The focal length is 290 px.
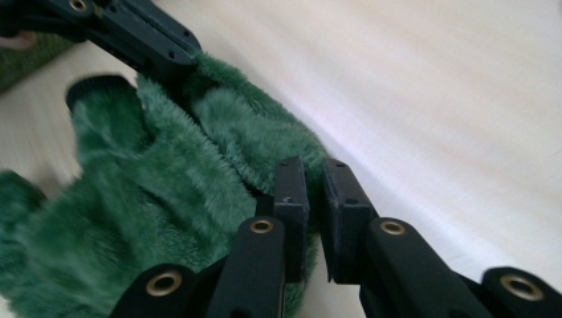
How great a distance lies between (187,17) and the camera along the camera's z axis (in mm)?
272

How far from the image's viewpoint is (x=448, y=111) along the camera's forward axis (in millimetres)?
188

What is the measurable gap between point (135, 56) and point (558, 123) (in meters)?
0.23

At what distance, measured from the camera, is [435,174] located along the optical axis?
17.3 cm

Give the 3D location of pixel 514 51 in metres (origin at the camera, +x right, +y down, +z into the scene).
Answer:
(0.163, -0.075, 0.199)

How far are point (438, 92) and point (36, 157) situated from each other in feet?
1.02

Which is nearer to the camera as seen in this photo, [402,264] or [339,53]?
[402,264]

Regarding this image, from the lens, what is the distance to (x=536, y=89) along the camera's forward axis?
0.606 ft

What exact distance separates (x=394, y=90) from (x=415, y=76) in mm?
20

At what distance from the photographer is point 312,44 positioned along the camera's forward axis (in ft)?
0.76

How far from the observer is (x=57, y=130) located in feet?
0.79

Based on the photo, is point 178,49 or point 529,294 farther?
point 178,49

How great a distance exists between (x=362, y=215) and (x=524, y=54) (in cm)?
21.0

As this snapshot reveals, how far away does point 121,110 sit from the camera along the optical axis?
135mm

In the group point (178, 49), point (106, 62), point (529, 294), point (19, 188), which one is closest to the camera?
point (529, 294)

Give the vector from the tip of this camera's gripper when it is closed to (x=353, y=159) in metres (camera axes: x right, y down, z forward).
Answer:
(0.038, -0.006, 0.074)

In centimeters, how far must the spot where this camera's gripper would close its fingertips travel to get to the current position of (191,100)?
6.4

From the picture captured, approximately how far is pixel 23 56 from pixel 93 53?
2.09 inches

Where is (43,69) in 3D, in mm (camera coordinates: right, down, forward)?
(-229, -86, 276)

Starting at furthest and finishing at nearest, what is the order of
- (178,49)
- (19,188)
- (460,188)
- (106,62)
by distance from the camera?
(106,62) → (19,188) → (460,188) → (178,49)

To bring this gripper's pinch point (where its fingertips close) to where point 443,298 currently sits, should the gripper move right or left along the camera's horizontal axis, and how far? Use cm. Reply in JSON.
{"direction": "right", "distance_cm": 1.8}

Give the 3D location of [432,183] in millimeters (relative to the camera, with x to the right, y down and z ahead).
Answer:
(91, 15, 171)

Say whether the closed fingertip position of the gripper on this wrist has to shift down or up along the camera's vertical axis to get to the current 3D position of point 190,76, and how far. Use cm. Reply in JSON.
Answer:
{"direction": "up", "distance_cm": 4.4}

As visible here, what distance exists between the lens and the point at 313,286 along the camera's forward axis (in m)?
0.16

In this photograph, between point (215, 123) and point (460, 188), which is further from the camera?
point (460, 188)

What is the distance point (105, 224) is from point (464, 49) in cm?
24.8

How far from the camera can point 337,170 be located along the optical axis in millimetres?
93
